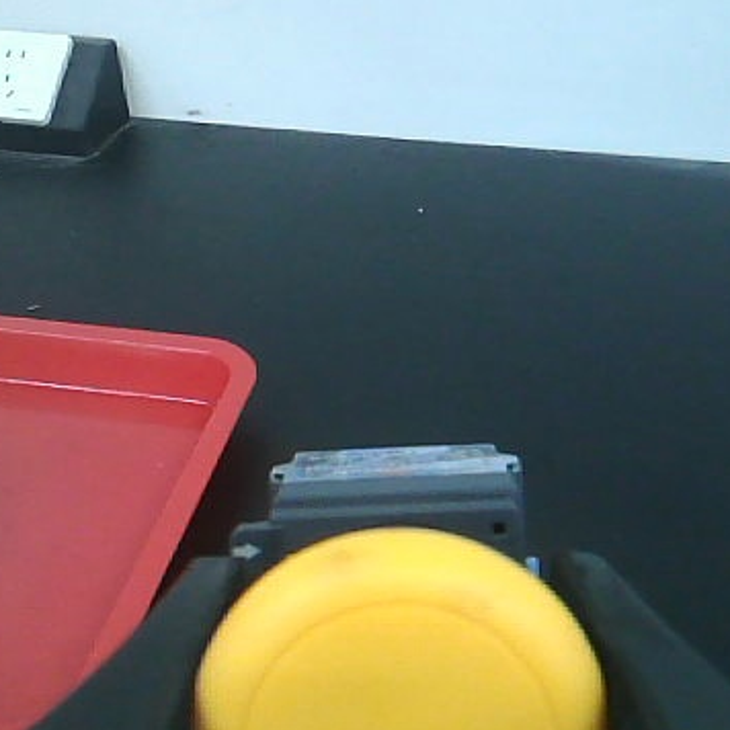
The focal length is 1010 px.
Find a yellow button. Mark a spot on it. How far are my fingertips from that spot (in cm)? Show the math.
Where the fingertips would meet: at (391, 630), depth ≈ 12.0 cm
Yellow button: at (402, 696), depth ≈ 8.6 cm
Forward = object depth - fingertip depth = 8.6 - 12.0 = -3.4 cm
Right of the fingertips ≈ 0.1 cm
Down from the fingertips ≈ -0.3 cm
Total distance = sqrt(forward^2 + right^2 + down^2) = sqrt((-3.4)^2 + 0.1^2 + (-0.3)^2) = 3.4 cm
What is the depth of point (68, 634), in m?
0.435
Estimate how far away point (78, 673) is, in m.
0.419
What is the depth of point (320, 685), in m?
0.088
